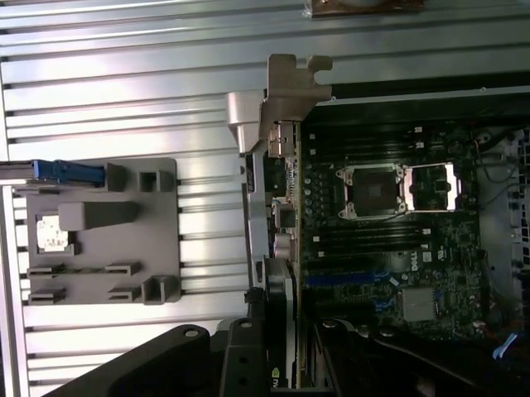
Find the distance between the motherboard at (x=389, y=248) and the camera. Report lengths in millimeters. Roughly 446 mm from the viewpoint.
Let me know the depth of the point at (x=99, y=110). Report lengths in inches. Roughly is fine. It's 19 in away.
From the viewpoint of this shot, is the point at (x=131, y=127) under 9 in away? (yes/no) No.
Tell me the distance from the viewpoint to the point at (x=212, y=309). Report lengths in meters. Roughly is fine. It's about 0.47 m away.
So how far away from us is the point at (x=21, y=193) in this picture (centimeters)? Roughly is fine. It's about 44 cm away.
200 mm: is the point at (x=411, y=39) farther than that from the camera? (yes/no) Yes.
